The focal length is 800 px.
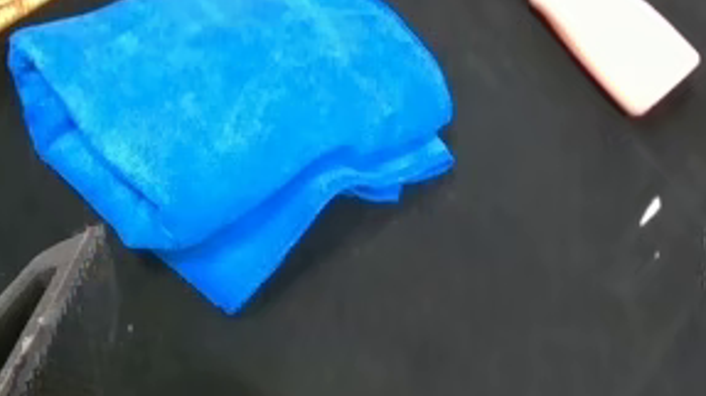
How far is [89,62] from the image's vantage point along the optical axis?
291 mm

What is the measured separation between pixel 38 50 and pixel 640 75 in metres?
0.286

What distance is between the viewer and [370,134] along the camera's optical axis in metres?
0.325

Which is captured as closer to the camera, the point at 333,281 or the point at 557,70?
the point at 333,281

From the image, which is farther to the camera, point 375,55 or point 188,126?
point 375,55

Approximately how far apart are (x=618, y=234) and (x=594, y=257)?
22 mm

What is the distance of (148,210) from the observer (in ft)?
0.931

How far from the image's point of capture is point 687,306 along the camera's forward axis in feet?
1.238

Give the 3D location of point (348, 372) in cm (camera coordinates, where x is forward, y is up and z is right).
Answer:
(30.4, -6.8, -0.2)

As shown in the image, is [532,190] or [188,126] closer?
[188,126]

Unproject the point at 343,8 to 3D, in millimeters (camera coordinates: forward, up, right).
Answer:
(350, 81, -4)

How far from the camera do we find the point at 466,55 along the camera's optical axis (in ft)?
1.336

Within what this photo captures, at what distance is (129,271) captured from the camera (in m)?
0.297

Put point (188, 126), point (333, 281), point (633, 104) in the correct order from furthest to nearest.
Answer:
point (633, 104) → point (333, 281) → point (188, 126)

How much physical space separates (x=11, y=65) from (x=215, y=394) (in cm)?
14.4

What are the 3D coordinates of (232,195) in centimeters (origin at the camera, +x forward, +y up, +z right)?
(28.6, 0.0, -4.3)

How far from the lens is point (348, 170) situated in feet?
1.045

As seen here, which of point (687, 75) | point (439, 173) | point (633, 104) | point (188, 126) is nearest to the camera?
point (188, 126)

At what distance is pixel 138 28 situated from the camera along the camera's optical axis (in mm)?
309

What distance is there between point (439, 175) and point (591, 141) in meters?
0.094

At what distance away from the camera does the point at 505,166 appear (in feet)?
1.250

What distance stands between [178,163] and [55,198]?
0.055 m

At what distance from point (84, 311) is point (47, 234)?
0.201 metres
